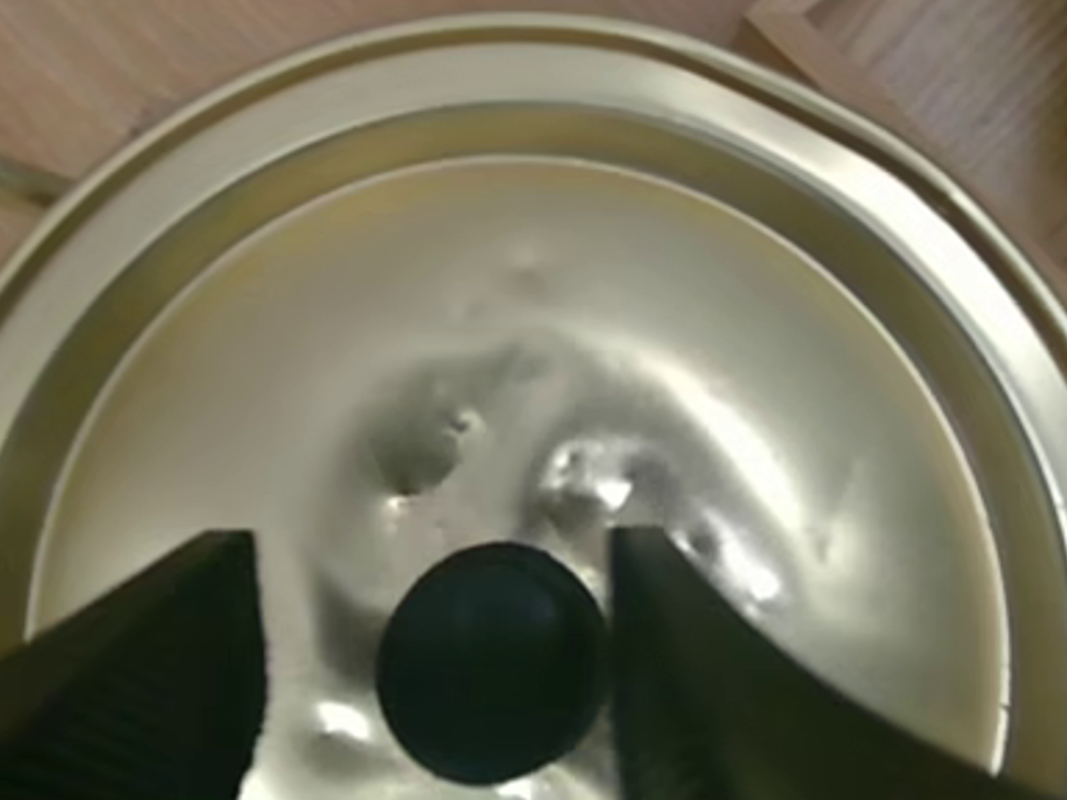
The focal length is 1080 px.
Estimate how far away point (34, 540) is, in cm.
14.9
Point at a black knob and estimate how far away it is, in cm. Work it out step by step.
Position in the image: (490, 659)
Edge pixels: (409, 750), (578, 581)
Span in the image = sqrt((578 - 409)**2 + (750 - 581)**2) = 239 px
Real span ~ 2.7 cm
Distance = focal length * real span / span in the image = 1080 * 2.7 / 239 = 12.2 cm
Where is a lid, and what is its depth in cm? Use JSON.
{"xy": [454, 284], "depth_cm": 15.1}
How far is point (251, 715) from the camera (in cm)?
11.6
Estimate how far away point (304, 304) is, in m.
0.152
